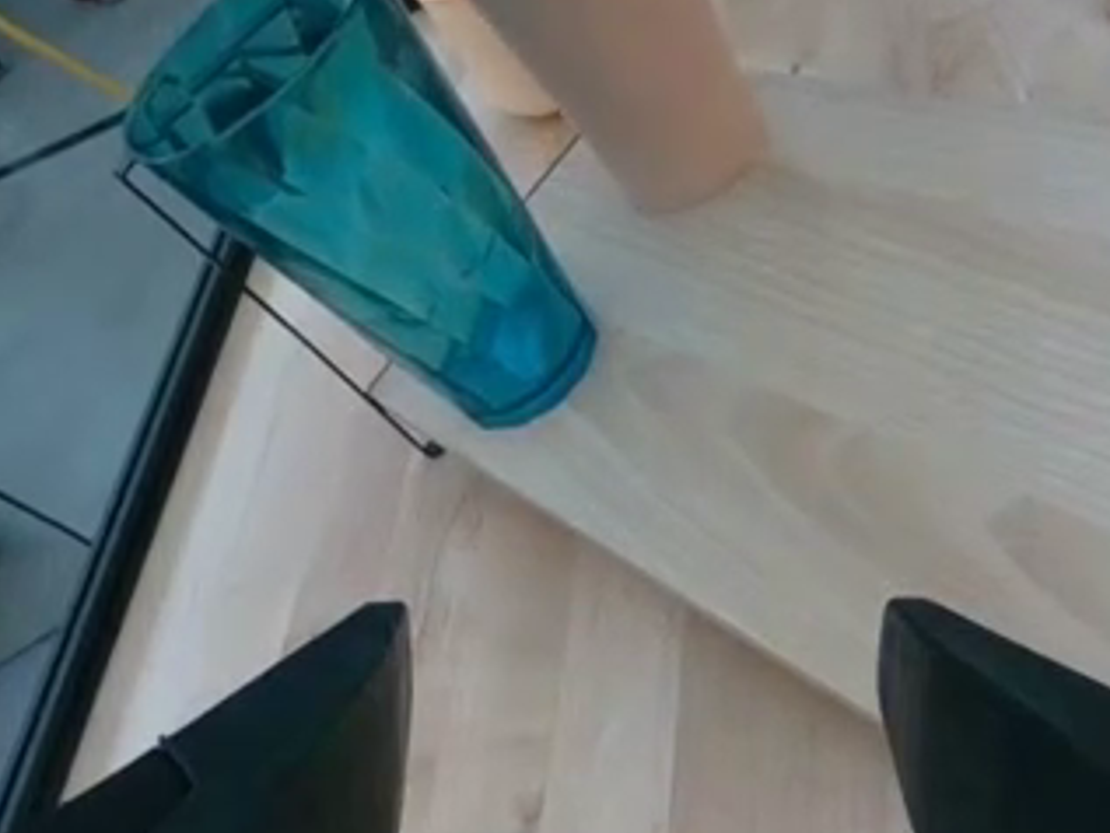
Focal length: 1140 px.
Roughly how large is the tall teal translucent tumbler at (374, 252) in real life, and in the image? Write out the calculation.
Real size ~ 15.8 cm
Edges: (222, 2), (477, 421)
Size in the image = sqrt((477 - 222)**2 + (421 - 2)**2) = 490 px
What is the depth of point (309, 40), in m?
0.34
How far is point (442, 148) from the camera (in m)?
0.34
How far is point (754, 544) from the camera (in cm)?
33.1
